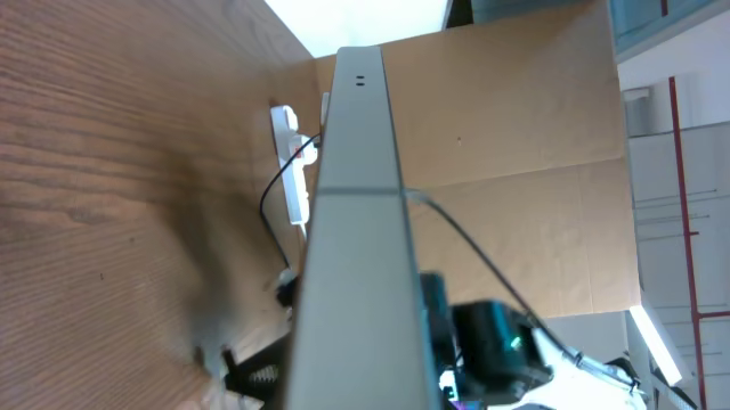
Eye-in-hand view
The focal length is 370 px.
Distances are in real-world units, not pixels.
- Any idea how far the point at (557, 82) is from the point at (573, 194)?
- Approximately 30.0cm.
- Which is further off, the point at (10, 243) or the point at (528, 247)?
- The point at (528, 247) is further away.
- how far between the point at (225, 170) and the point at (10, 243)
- Somewhere around 26.7cm.
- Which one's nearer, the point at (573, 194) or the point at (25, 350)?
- The point at (25, 350) is closer to the camera.
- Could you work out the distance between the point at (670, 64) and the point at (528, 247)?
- Somewhere around 205.5cm.
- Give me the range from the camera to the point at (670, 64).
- 220.7cm from the camera.
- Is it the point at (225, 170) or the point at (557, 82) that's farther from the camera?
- The point at (557, 82), I'd say.
